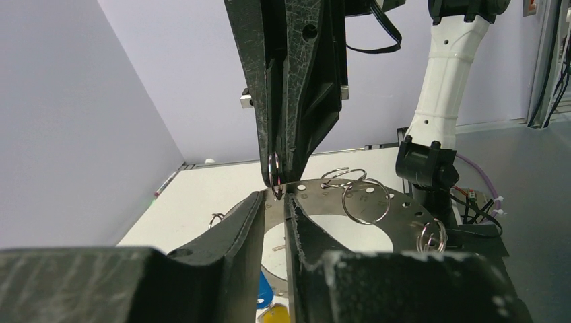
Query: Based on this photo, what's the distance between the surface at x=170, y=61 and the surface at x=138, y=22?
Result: It's about 12.9 centimetres.
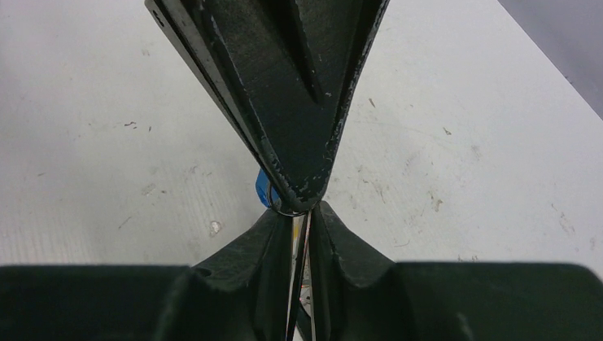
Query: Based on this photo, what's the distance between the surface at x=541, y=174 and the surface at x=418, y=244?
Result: It's about 20.4 centimetres.
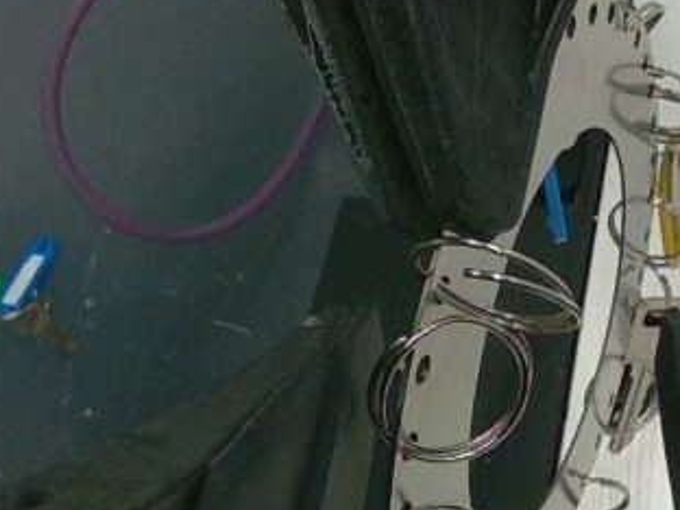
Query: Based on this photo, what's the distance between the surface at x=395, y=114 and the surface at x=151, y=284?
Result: It's about 42.0 centimetres.
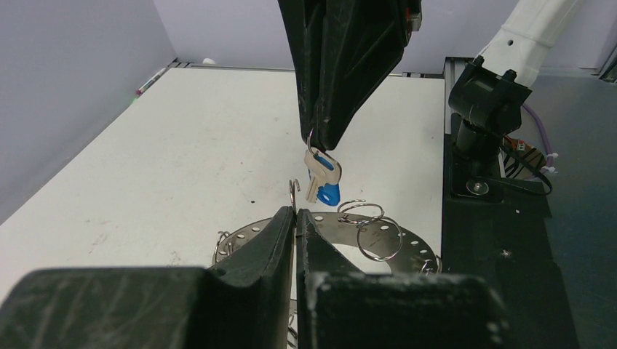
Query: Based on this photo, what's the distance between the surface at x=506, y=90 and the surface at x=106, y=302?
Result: It's about 45.5 centimetres.
